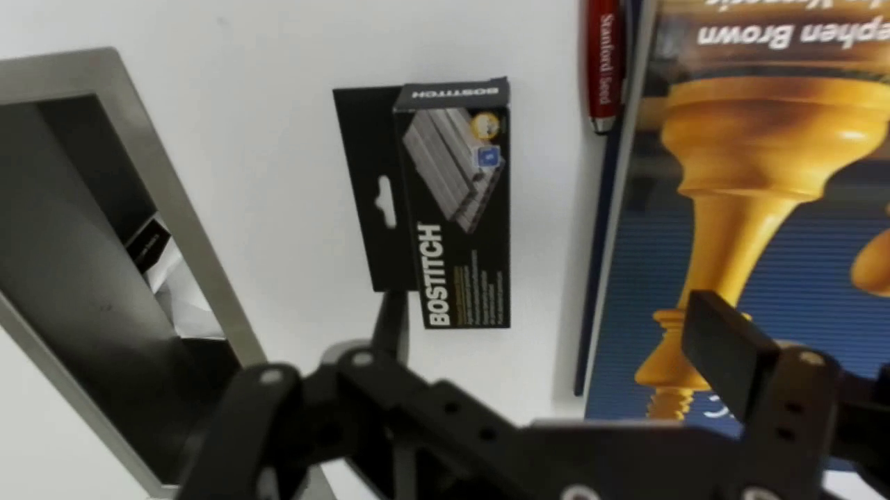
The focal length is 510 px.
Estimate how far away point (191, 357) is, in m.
0.465
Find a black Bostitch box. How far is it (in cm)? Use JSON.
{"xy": [458, 208], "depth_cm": 18.5}
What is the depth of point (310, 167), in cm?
23.2
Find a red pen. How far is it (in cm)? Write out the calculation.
Pixel: (603, 67)
Edge pixels: (586, 67), (623, 67)
Size in pixels = 623 - 586 = 37 px
Real size: about 1.3 cm
Depth = focal length * real size / size in pixels = 510 * 1.3 / 37 = 17.9 cm
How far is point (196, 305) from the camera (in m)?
0.450
